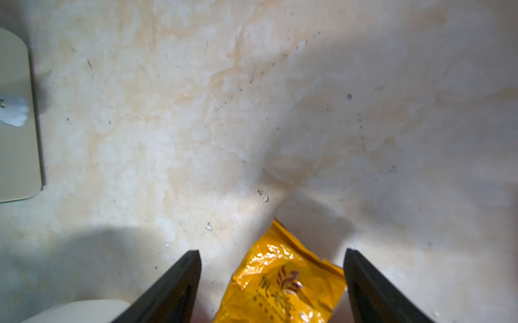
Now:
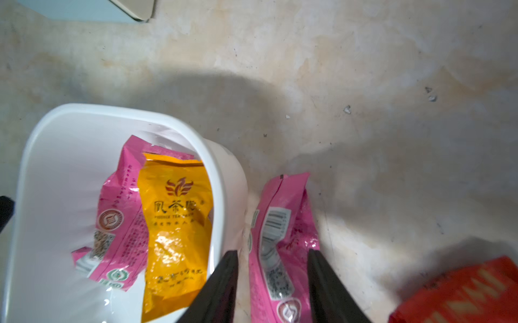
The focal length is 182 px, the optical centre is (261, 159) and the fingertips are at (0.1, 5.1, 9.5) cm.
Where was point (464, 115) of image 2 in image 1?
[293, 207]
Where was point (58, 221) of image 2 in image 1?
out of view
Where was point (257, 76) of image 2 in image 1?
[134, 215]
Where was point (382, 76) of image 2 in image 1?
[223, 190]
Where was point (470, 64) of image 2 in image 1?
[282, 162]
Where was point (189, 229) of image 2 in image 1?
out of view
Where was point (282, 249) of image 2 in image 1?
out of view
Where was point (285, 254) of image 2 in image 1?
out of view
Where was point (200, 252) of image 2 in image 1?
out of view
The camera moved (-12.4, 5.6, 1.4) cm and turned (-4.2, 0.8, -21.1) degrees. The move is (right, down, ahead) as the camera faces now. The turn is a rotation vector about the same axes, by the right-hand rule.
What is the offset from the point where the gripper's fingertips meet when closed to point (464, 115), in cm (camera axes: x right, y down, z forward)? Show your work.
Same point in image 1: (293, 207)
Lens distortion: small
Corrected for the turn = (293, 207) rotated by (4.2, -0.8, 21.1) degrees = (273, 201)
Shift in x = 273 − 464 = -191 px
Pixels from centre = 273 − 261 = 12 px
Depth = (focal length × move right − pixels from centre × move ahead) / shift = (182 × (-12.4) − 12 × 1.4) / (-191) = (-2256.8 − 16.8) / (-191) = -2273.6 / (-191) = 11.9 cm
Right of the camera ≈ 13.4 cm
Down from the camera ≈ -2.7 cm
Offset = (right, down, depth) − fingertips = (13.4, -2.7, 11.9) − (0.1, 5.1, 9.5) = (13.3, -7.8, 2.4) cm
Is that point where the fingertips would close? no
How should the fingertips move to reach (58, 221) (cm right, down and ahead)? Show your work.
Same point in image 1: out of view, so can't triangulate
Depth by eye ≈ 13.6 cm
Right of the camera ≈ -15.3 cm
Down from the camera ≈ 4.3 cm
Offset = (right, down, depth) − fingertips = (-15.3, 4.3, 13.6) − (0.1, 5.1, 9.5) = (-15.4, -0.8, 4.1) cm
Is that point where the fingertips would close? no
